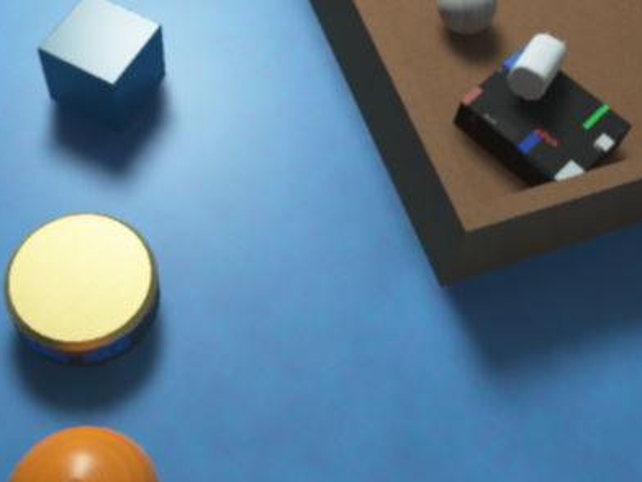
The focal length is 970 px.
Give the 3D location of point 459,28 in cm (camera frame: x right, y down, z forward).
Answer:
(9.7, -14.9, 67.2)

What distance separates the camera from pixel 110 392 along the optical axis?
21.87 inches

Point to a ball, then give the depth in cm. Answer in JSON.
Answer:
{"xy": [467, 2], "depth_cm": 65.7}

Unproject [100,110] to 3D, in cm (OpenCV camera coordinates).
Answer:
(-14.1, -8.4, 61.8)

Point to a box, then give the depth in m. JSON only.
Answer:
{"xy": [541, 127], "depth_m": 0.626}

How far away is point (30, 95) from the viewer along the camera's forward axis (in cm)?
64.0

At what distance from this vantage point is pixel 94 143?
0.63m

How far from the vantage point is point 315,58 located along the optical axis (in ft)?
2.21

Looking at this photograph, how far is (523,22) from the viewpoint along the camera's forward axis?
0.70 m

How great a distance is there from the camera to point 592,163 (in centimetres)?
61.7

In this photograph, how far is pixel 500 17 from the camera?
70.2cm

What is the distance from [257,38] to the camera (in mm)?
677

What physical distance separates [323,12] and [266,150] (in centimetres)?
11.3

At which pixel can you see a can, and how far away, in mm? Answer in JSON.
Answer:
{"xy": [82, 289], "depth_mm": 544}

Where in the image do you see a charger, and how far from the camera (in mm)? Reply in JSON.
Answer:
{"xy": [538, 66], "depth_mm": 609}
